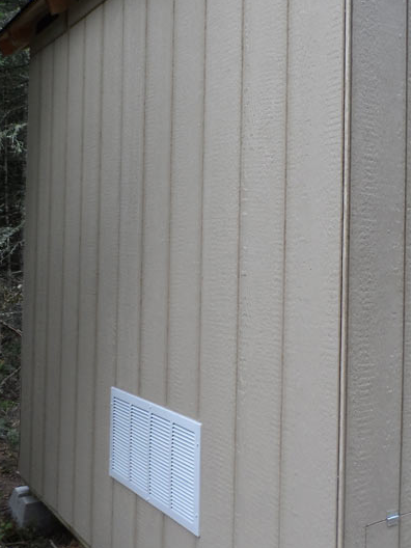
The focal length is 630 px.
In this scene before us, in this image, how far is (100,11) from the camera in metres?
3.39

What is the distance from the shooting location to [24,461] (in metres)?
4.34

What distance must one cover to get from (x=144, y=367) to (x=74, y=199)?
1258mm

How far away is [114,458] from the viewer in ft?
10.2

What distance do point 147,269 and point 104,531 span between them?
1.39 m

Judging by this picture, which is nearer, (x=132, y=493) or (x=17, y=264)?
(x=132, y=493)

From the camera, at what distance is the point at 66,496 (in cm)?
368

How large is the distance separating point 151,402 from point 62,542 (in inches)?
73.2

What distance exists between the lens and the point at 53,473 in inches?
152

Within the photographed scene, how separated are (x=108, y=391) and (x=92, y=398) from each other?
21cm

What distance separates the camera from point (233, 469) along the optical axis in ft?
7.56

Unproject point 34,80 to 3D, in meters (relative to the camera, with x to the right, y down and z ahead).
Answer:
(-1.19, -1.35, 4.30)

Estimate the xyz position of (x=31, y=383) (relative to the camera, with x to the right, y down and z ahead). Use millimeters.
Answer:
(-1174, 737, 4262)

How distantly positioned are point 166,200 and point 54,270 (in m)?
1.45

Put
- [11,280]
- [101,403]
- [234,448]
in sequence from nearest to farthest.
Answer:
[234,448] < [101,403] < [11,280]

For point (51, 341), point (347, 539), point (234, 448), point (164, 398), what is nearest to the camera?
point (347, 539)

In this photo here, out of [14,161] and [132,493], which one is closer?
[132,493]

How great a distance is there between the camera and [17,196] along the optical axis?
10466 millimetres

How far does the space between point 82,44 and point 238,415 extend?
242cm

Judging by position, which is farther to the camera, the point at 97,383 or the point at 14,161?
the point at 14,161

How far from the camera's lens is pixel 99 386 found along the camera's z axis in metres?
3.32

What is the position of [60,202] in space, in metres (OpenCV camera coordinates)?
(-0.90, -0.44, 3.86)

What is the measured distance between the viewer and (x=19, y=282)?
8.97m
